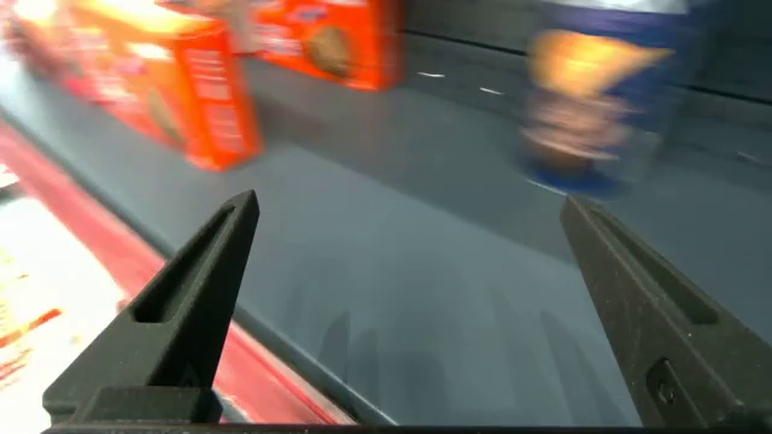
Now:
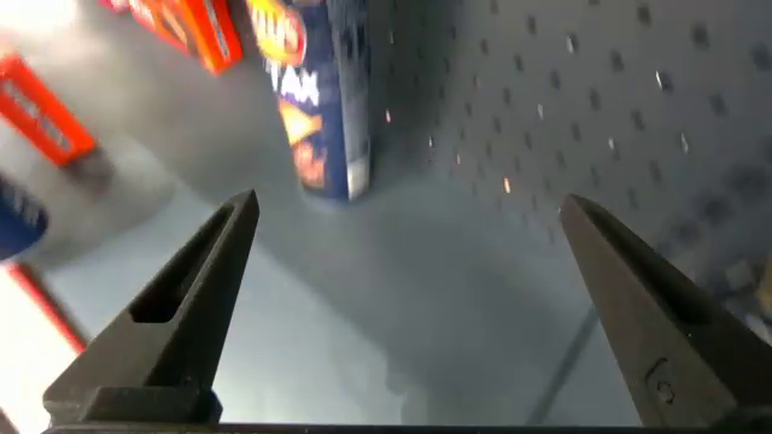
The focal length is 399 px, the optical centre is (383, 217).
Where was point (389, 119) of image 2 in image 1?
hidden
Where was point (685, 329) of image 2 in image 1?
on the gripper
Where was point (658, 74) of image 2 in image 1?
out of view
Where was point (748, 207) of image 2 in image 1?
out of view
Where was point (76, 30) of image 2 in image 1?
hidden
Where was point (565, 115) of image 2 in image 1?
out of view
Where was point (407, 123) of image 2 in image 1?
hidden
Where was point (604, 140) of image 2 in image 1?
out of view
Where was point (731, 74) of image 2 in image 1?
out of view
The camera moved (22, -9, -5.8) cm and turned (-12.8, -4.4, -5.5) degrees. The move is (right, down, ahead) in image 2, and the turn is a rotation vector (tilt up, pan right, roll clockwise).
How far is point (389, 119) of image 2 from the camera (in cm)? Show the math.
Match in image 1: hidden, so can't triangulate
Depth ≈ 36.5 cm
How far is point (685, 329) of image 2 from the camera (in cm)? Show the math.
Match in image 1: it moves with the camera, so can't triangulate
Depth ≈ 7.4 cm
